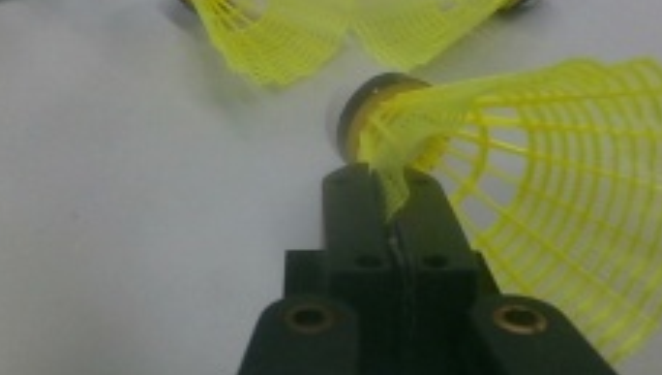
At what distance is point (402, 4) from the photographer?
0.25m

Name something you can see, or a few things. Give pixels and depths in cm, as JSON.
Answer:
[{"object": "pinched shuttlecock", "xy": [558, 178], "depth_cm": 16.9}]

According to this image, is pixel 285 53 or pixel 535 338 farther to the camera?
pixel 285 53

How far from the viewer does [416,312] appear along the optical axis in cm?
8.1

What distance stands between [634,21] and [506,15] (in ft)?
0.17

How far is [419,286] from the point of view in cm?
8.0

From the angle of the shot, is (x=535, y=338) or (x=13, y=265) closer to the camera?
(x=535, y=338)

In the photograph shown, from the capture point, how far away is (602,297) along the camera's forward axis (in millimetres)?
157

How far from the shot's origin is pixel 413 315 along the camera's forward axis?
3.18 inches

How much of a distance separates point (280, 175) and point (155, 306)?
0.06 m

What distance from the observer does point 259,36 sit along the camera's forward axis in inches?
9.48

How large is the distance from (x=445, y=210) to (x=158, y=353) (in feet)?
0.33

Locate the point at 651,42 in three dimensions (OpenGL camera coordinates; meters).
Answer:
(0.124, 0.056, -0.244)

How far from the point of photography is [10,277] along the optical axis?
7.10 inches

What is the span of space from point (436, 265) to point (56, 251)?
140 mm

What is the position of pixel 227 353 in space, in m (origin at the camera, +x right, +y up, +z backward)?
(-0.027, -0.043, -0.164)

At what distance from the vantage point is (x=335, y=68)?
23.9cm

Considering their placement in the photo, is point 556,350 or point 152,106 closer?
point 556,350
